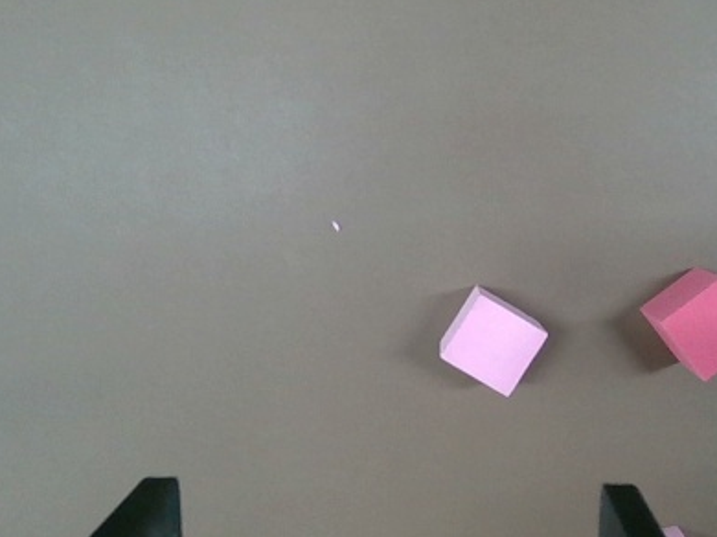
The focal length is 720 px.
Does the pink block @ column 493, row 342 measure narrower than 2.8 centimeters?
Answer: Nope
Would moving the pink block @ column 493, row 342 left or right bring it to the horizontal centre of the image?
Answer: Left
